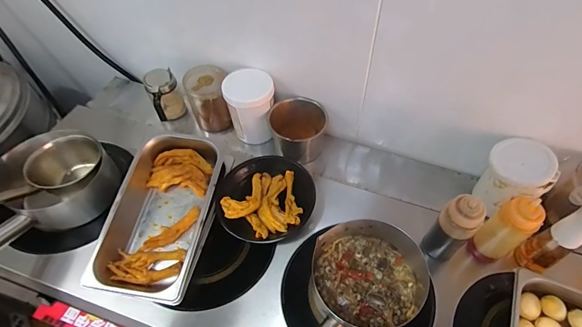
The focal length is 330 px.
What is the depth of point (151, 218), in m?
0.608
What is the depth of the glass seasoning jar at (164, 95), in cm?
82.4
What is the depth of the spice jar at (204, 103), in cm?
82.2
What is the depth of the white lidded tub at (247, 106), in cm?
79.1
